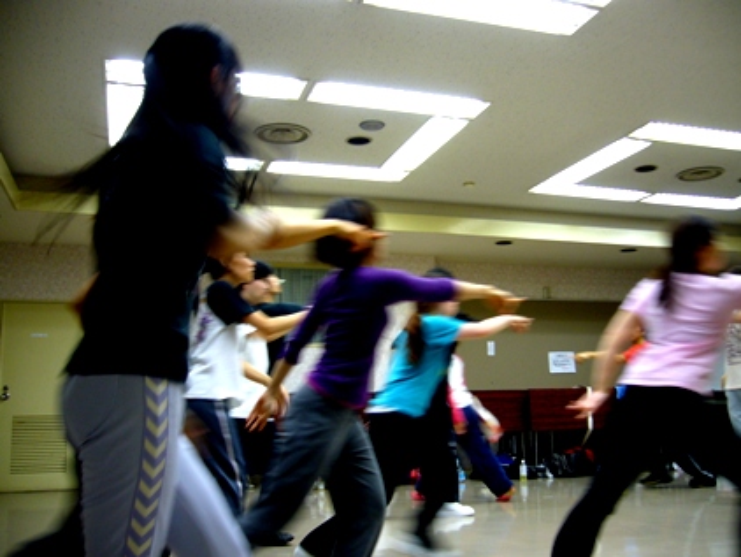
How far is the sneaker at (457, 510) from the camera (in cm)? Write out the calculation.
Edge pixels: (440, 509), (475, 512)
Real size across the line of sight ≈ 23.2 cm
Size in the image = √((475 - 440)² + (512 - 509)²) = 35 px
Focal length ≈ 750 px
Depth = focal length × real size / size in the image = 750 × 23.2 / 35 = 497.1 cm
